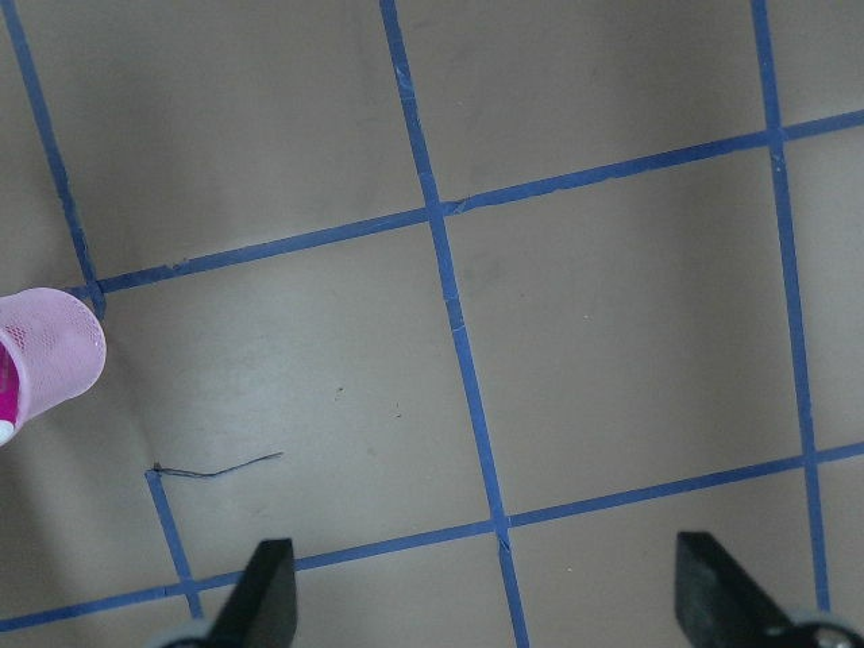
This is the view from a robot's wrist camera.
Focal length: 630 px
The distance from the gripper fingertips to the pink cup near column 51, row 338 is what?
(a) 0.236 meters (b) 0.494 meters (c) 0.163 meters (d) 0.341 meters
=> d
